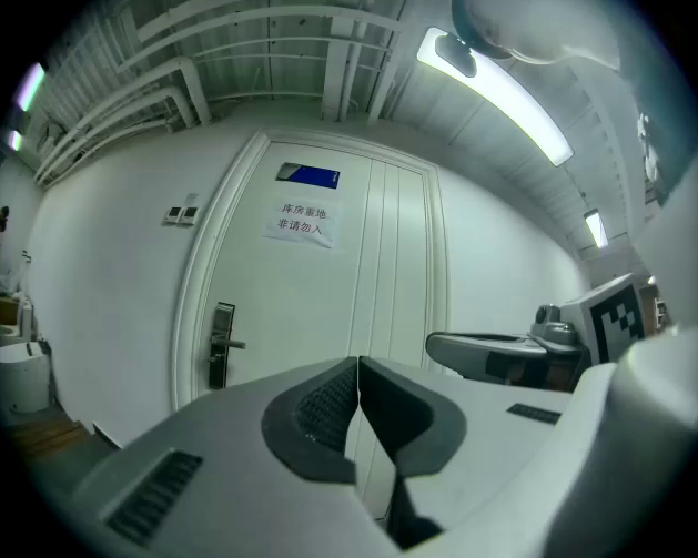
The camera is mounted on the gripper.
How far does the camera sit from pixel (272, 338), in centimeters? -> ~55.1 cm.
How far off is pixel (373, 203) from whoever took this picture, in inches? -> ~28.9 in.
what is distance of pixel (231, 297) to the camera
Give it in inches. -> ~21.8 in.
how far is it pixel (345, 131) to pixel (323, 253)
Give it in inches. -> ~32.2 in.
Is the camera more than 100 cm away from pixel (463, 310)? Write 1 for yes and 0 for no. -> 0
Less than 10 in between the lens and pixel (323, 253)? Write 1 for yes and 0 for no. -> 0
